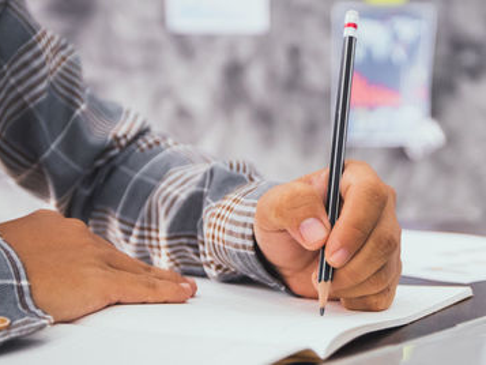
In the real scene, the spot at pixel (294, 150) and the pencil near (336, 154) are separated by 5.1 feet, point to point.
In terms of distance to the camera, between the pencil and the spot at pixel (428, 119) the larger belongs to the spot at pixel (428, 119).
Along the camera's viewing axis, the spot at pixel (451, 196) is 7.6 feet out.
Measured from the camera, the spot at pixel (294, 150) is 7.5 feet away.
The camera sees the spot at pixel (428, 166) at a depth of 7.6 feet.
